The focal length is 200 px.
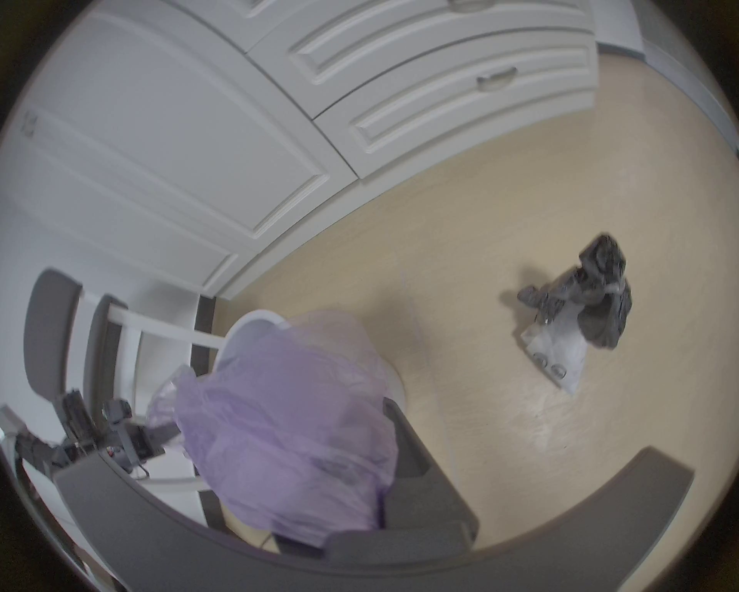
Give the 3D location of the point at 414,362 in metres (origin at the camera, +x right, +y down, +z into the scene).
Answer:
(0.081, 0.115, 0.338)

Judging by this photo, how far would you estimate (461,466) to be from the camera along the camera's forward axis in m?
0.238

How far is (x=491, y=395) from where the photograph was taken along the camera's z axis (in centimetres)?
25.7

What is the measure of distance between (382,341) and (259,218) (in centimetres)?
45.6

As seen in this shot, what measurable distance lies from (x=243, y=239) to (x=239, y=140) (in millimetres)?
297

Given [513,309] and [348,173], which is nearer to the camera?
[513,309]

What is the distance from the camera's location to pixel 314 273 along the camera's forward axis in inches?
21.69

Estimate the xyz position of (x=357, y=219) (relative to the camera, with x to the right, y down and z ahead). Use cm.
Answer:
(-3.1, -21.6, 53.2)

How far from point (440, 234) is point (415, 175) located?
0.209m

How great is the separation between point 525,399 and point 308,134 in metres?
0.609

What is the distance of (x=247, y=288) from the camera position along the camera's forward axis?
75.2 centimetres

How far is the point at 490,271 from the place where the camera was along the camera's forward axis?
316 mm

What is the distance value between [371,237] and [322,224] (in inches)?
7.33

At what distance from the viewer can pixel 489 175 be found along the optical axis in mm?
366

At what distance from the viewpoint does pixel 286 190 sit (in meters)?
0.435

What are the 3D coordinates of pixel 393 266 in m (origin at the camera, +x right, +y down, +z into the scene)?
(0.054, -0.064, 0.422)

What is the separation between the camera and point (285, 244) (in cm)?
60.7

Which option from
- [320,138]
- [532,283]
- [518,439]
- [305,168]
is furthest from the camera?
[305,168]

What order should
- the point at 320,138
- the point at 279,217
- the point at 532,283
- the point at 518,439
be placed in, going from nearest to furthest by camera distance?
the point at 518,439, the point at 532,283, the point at 320,138, the point at 279,217

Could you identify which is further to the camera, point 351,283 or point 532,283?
point 351,283

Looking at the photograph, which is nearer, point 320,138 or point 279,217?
point 320,138

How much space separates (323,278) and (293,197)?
0.227m

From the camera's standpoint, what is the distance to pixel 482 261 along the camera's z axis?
328 millimetres
